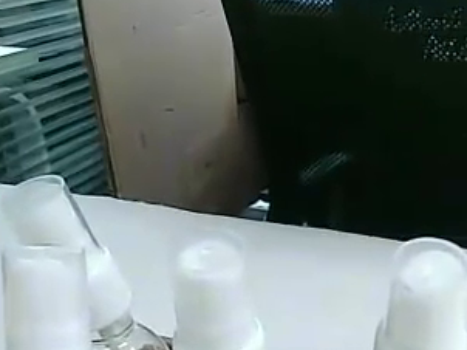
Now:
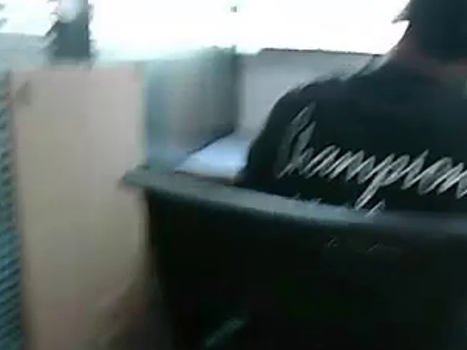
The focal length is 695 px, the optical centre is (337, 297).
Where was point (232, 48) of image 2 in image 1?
out of view
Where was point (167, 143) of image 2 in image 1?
out of view
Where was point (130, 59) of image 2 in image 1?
out of view
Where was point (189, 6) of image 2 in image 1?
out of view
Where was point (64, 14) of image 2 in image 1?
out of view
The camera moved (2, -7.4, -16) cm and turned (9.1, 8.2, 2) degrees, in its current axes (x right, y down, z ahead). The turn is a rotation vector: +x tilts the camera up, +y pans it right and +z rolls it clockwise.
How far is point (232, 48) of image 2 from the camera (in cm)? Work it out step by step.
In image 1: out of view, so can't triangulate
Estimated depth ~ 194.5 cm
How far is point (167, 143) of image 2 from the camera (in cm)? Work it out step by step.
In image 1: out of view, so can't triangulate
Estimated depth ~ 159.7 cm
